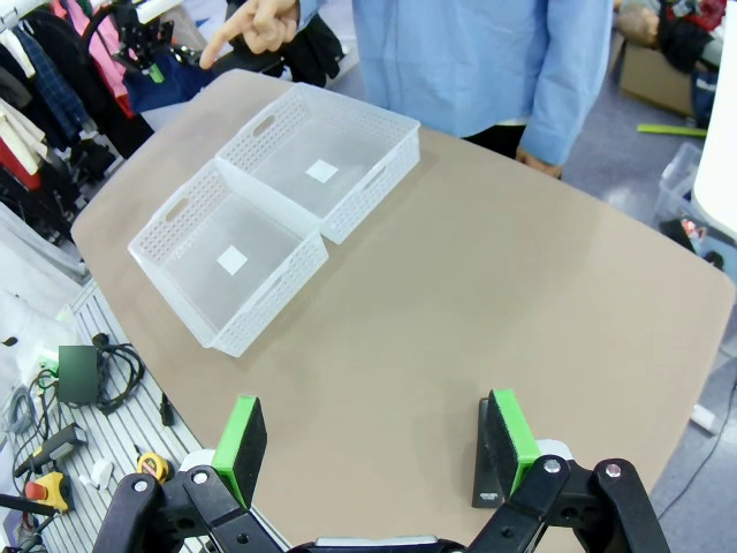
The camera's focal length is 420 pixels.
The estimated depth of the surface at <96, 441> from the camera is 0.702 m.
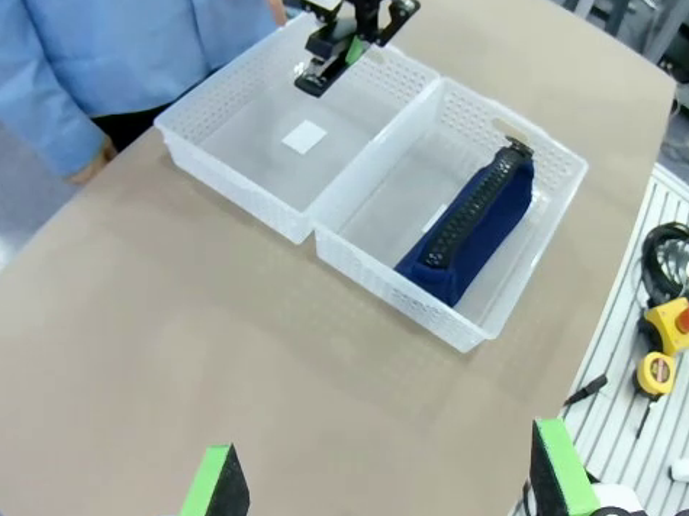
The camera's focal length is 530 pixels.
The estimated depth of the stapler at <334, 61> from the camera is 0.522 m.
